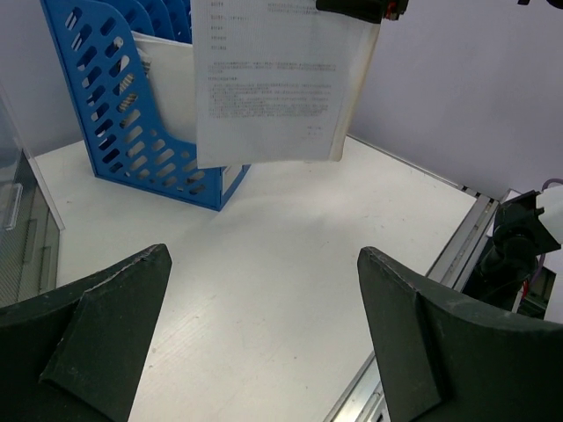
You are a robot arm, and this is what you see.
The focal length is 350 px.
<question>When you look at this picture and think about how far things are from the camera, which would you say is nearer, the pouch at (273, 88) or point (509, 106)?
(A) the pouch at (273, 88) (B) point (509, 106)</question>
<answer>A</answer>
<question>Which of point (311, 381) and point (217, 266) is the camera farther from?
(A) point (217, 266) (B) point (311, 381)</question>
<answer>A</answer>
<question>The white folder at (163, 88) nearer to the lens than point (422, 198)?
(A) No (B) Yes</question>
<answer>B</answer>
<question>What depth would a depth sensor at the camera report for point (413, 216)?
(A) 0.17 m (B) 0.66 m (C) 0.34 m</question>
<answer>B</answer>
